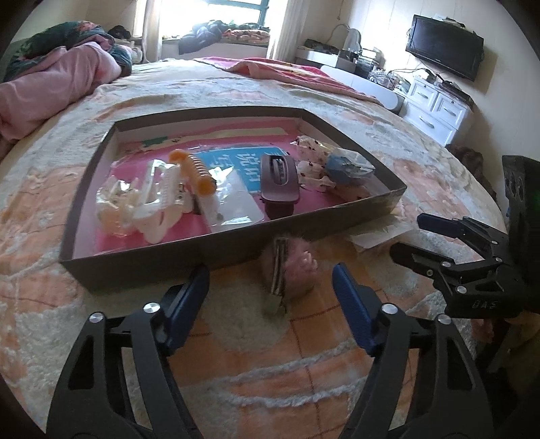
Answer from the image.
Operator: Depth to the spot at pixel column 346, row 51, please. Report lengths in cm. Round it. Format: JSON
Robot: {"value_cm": 182}
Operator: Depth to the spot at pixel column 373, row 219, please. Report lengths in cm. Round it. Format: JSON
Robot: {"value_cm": 19}
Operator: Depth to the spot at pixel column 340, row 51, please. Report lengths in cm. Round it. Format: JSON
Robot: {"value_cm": 191}
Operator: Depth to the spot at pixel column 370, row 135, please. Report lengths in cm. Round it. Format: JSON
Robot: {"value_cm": 42}
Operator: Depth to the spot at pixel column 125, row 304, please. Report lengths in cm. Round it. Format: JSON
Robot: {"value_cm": 10}
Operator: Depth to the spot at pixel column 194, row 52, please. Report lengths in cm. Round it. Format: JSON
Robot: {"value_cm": 184}
